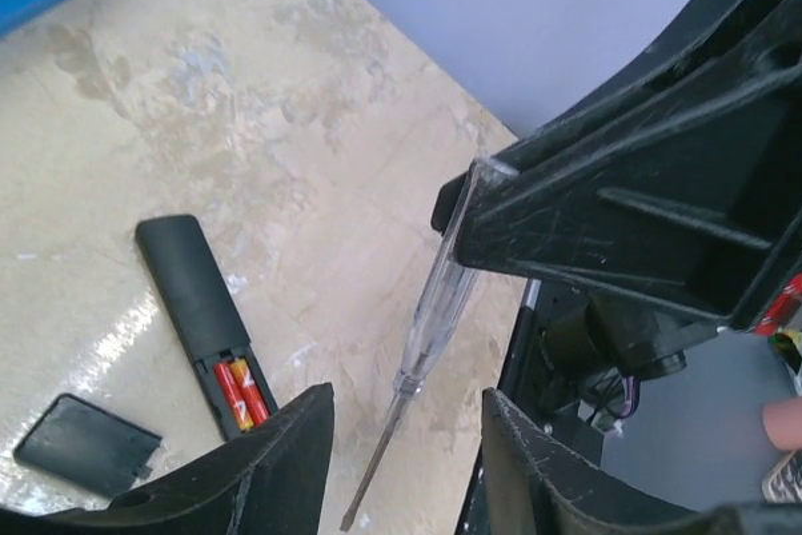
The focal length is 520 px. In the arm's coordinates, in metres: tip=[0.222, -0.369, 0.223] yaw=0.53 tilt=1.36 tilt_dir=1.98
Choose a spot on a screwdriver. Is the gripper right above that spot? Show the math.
Screwdriver: at (428, 324)
Where the gripper would land: (235, 497)
Gap right in the image ≈ -0.004 m
Gap up in the image ≈ 0.015 m
Image right, in the arm's axes = (cos(yaw), sin(yaw)) = (cos(0.53), sin(0.53)) = (0.863, 0.506)
Image up, in the arm's axes = (-sin(yaw), cos(yaw)) = (-0.506, 0.863)
Move = gap right * image right + gap up * image up = -0.004 * (0.863, 0.506) + 0.015 * (-0.506, 0.863) = (-0.011, 0.011) m
New position = tip + move = (0.222, -0.369) + (-0.011, 0.011) = (0.211, -0.358) m
Distance to move = sqrt((-0.011)^2 + 0.011^2) = 0.016 m
Lined up (within 0.02 m)? 0.016 < 0.02, so yes
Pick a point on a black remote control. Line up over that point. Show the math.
Black remote control: at (199, 294)
Where the gripper would land: (235, 497)
Gap right in the image ≈ -0.046 m
Gap up in the image ≈ 0.115 m
Image right, in the arm's axes = (cos(yaw), sin(yaw)) = (cos(0.53), sin(0.53)) = (0.863, 0.506)
Image up, in the arm's axes = (-sin(yaw), cos(yaw)) = (-0.506, 0.863)
Move = gap right * image right + gap up * image up = -0.046 * (0.863, 0.506) + 0.115 * (-0.506, 0.863) = (-0.098, 0.076) m
New position = tip + move = (0.222, -0.369) + (-0.098, 0.076) = (0.124, -0.293) m
Distance to move = sqrt((-0.098)^2 + 0.076^2) = 0.124 m
Lined up before moving (within 0.02 m)? 0.124 >= 0.02, so no
